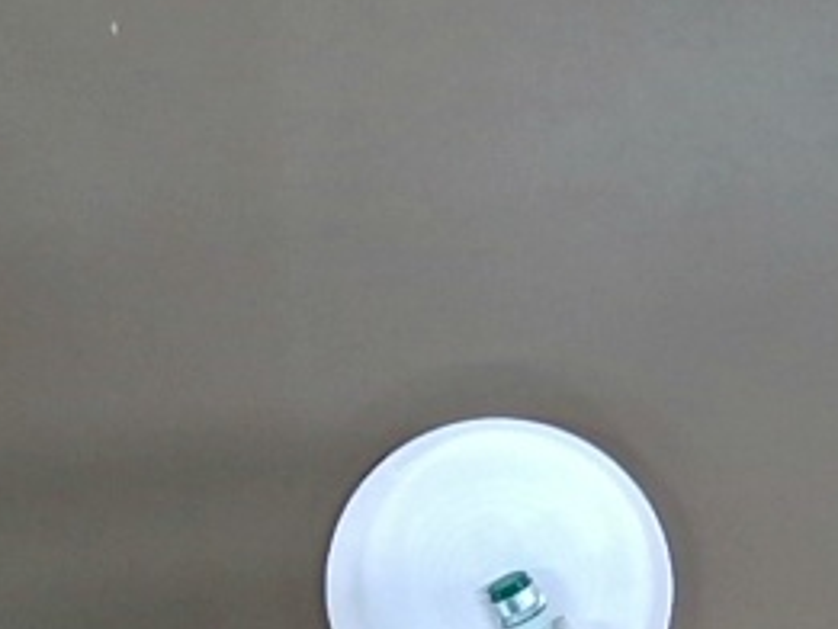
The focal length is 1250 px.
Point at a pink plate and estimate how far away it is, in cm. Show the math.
Location: (422, 537)
Opposite edges: (325, 588), (672, 588)
Span in the image = 672 - 325 = 347 px
Physical span ≈ 18.6 cm
Distance from the camera = focal length × physical span / span in the image = 1250 × 18.6 / 347 = 67.0 cm
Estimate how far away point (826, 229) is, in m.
0.657
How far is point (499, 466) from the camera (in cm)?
66.1
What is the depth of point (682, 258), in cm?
66.0
